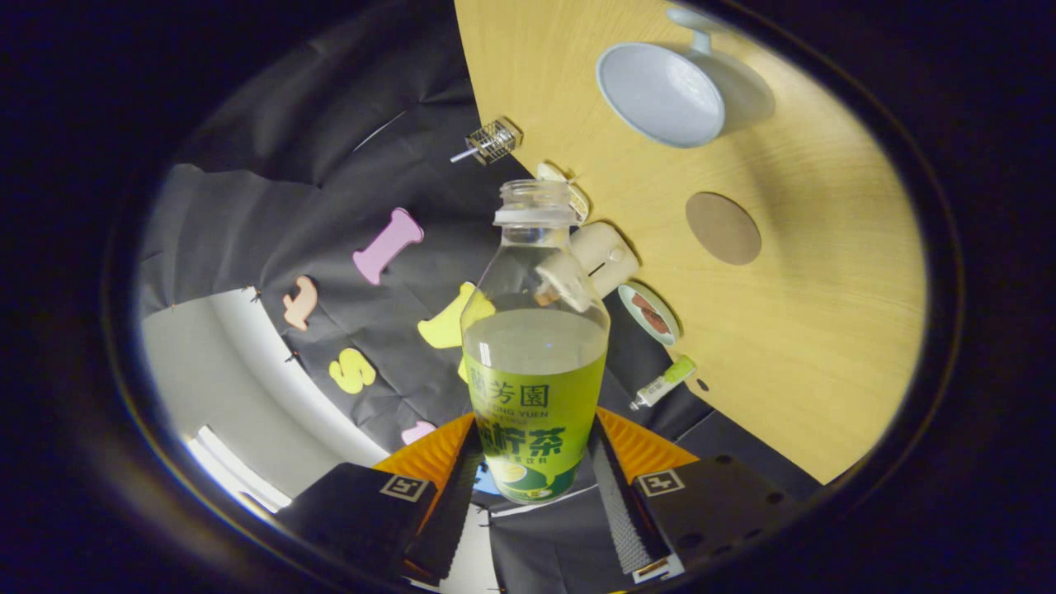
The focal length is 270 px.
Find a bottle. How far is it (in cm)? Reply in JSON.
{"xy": [533, 314], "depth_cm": 9.3}
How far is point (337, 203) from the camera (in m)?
0.785
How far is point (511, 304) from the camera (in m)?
0.094
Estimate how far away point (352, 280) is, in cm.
85.8
